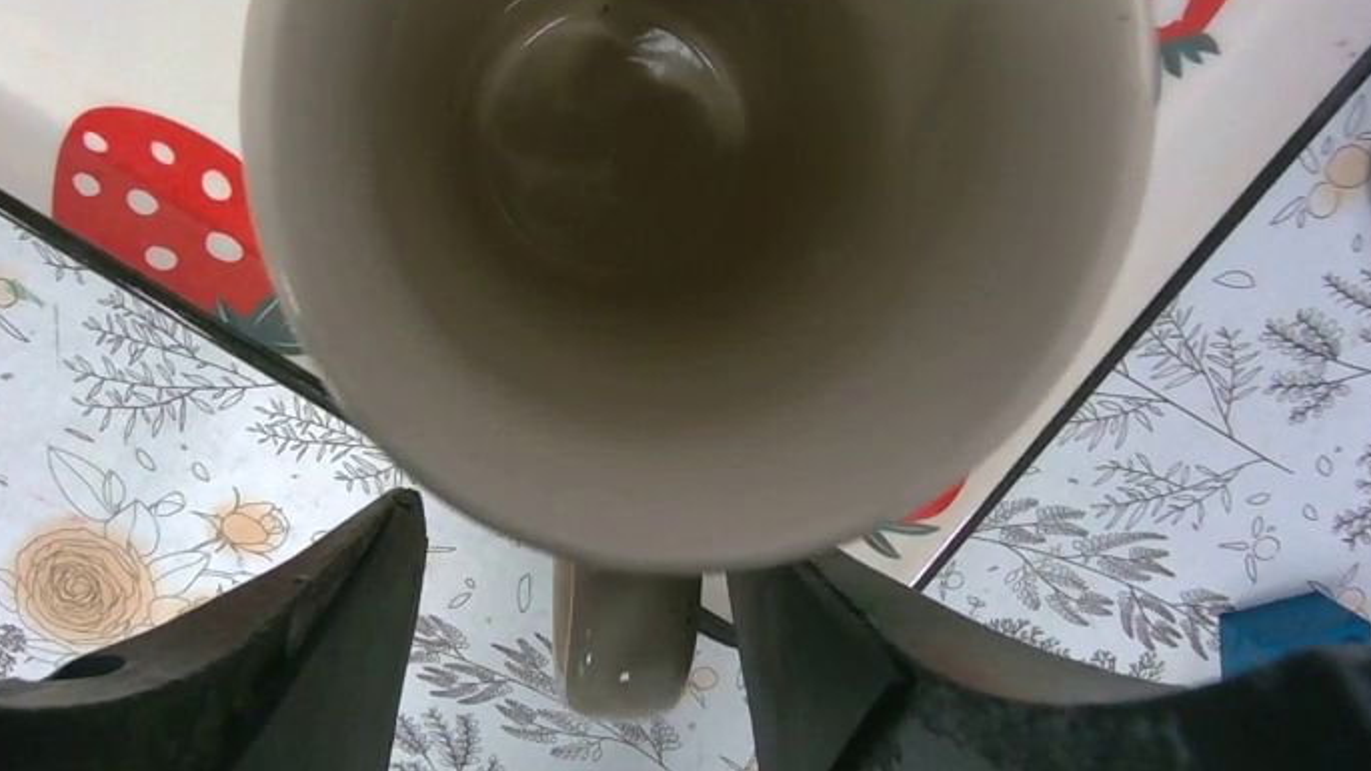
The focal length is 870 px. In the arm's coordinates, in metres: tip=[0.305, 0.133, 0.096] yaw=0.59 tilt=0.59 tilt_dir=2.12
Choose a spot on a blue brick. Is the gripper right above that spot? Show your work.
Blue brick: pixel (1295, 623)
Spot straight below the gripper: (566, 370)
Error right in the image ≈ 0.221 m
Error up in the image ≈ -0.081 m
Image right, in the arm's axes = (cos(yaw), sin(yaw)) = (cos(0.59), sin(0.59)) = (0.831, 0.556)
Image up, in the arm's axes = (-sin(yaw), cos(yaw)) = (-0.556, 0.831)
Move = error right × image right + error up × image up = 0.221 × (0.831, 0.556) + (-0.081) × (-0.556, 0.831) = (0.229, 0.056) m
New position = tip + move = (0.305, 0.133) + (0.229, 0.056) = (0.534, 0.189) m
Length of the move = √(0.229² + 0.056²) = 0.236 m
Lined up (within 0.02 m)? 0.236 ≥ 0.02, so no
